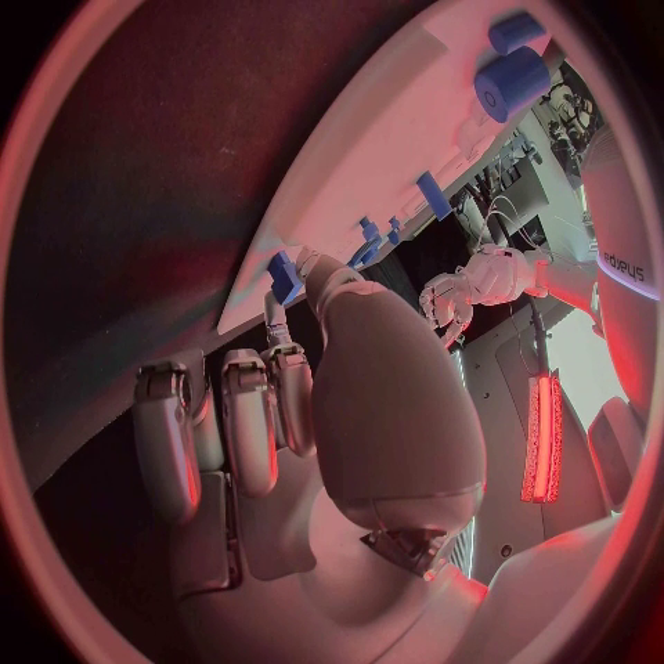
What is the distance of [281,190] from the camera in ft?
0.26

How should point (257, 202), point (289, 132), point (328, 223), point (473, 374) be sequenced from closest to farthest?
point (289, 132) → point (257, 202) → point (328, 223) → point (473, 374)

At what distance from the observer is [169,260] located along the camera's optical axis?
66mm

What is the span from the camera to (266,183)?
76 millimetres

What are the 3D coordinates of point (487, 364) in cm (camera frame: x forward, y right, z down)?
(206.2, 227.6, 37.4)

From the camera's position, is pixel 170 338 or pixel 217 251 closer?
pixel 217 251

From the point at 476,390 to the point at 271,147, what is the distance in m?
2.79

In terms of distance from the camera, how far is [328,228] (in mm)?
116

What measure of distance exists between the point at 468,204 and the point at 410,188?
1530mm

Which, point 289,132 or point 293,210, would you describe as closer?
point 289,132

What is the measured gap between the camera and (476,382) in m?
2.04

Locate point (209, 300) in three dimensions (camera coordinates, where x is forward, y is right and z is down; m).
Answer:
(0.121, -0.086, -0.018)

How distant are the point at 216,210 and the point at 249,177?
0.73 inches

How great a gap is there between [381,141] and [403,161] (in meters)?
0.04

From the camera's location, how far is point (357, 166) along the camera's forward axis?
7.4 centimetres

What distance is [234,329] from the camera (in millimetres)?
218

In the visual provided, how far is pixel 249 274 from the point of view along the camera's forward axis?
0.394 ft

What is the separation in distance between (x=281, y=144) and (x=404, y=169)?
88 mm

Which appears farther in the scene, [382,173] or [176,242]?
[382,173]

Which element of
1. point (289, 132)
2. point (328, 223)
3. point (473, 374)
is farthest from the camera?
point (473, 374)

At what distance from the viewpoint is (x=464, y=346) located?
2.99 m

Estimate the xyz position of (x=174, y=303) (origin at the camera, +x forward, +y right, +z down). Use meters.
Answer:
(0.092, -0.093, -0.014)

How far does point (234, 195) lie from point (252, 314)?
137 millimetres
